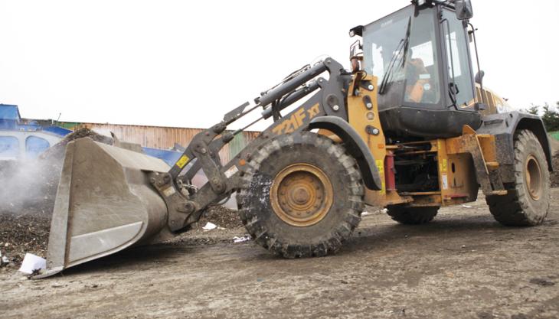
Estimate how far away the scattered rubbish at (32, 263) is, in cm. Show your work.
Opposite edges: (21, 263), (46, 263)
True size ≈ 24.5 cm
Apparent size = 46 − 21 = 25 px
Focal length ≈ 430 px
Depth = focal length × true size / apparent size = 430 × 24.5 / 25 = 421.4 cm
